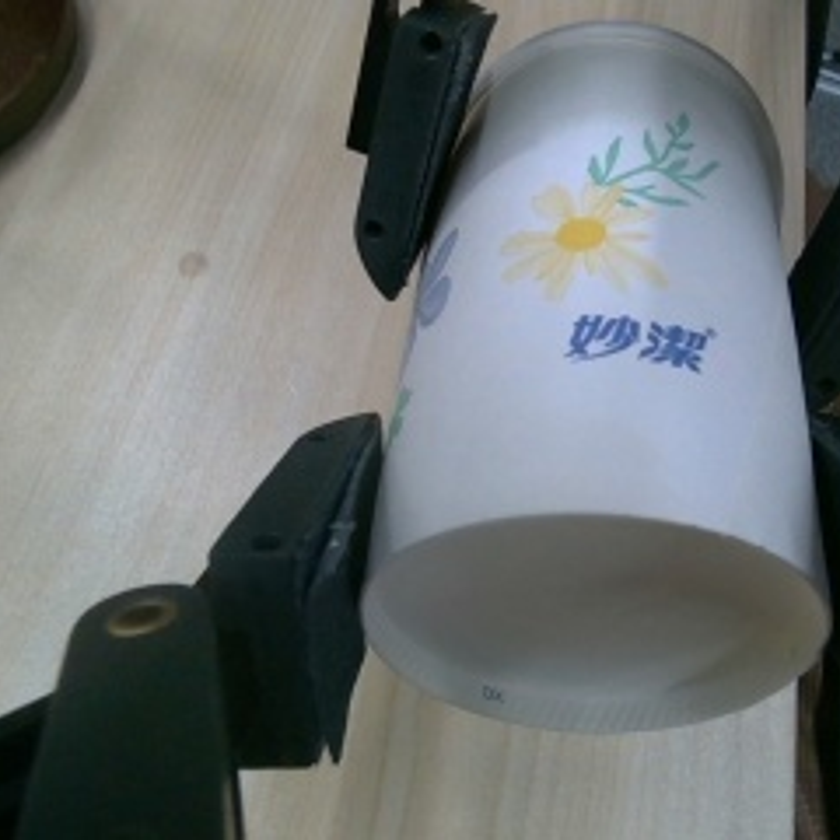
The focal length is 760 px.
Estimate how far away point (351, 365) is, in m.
0.168
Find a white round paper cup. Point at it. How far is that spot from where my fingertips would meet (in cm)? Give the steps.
Where the fingertips would meet: pixel (579, 470), depth: about 11.4 cm
White round paper cup: pixel (600, 589), depth: about 7.0 cm
Ahead = object depth - fingertip depth = 7.0 - 11.4 = -4.4 cm
Right of the fingertips: about -0.2 cm
Down from the fingertips: about 0.8 cm
Distance = sqrt(ahead^2 + right^2 + down^2) = sqrt((-4.4)^2 + (-0.2)^2 + 0.8^2) = 4.5 cm
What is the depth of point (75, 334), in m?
0.156
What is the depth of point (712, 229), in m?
0.082
